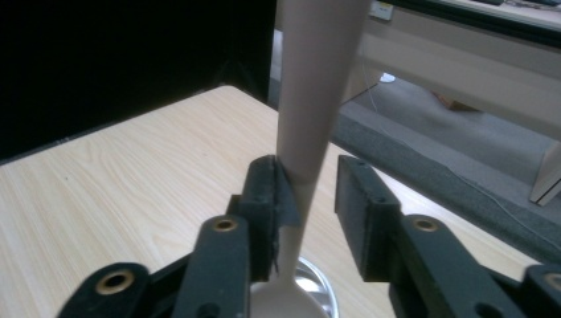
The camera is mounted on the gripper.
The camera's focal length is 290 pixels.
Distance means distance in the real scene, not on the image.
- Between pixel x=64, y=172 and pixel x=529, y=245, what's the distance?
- 1.870 metres
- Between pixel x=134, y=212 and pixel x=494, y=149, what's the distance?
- 2.322 metres
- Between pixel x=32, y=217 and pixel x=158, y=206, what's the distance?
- 0.166 metres
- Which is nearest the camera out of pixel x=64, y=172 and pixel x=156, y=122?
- pixel x=64, y=172
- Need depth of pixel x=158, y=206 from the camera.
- 0.432 metres
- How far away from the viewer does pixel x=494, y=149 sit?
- 1.988 metres
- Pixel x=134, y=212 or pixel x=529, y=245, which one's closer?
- pixel x=134, y=212
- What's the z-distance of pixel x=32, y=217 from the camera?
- 0.398 metres
